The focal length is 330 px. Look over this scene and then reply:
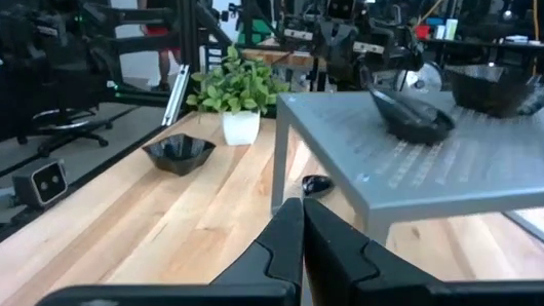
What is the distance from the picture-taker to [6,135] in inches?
115.71

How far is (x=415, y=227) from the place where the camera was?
1.343 feet

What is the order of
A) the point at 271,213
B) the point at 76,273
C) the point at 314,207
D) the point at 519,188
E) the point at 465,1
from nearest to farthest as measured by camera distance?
the point at 314,207
the point at 519,188
the point at 76,273
the point at 271,213
the point at 465,1

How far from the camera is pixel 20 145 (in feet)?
9.663

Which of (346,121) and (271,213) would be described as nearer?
(346,121)

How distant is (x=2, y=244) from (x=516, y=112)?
1.771ft

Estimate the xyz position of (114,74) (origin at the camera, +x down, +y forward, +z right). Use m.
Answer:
(-0.196, 0.840, -0.392)

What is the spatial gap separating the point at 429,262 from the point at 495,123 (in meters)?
0.160

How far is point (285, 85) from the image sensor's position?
0.602 m

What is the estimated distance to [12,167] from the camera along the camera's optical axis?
2.560m

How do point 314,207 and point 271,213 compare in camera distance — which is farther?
point 271,213

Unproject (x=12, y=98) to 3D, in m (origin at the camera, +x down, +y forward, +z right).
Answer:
(-0.470, 2.881, -2.217)

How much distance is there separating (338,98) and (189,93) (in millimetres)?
502

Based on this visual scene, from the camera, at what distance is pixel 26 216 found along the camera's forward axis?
393 millimetres

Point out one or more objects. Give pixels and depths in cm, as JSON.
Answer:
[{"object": "white pot", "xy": [240, 127], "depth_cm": 59.3}]

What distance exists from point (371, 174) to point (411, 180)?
2.3 centimetres

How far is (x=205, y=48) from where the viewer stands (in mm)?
765

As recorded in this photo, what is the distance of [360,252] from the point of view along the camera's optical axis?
0.224 ft
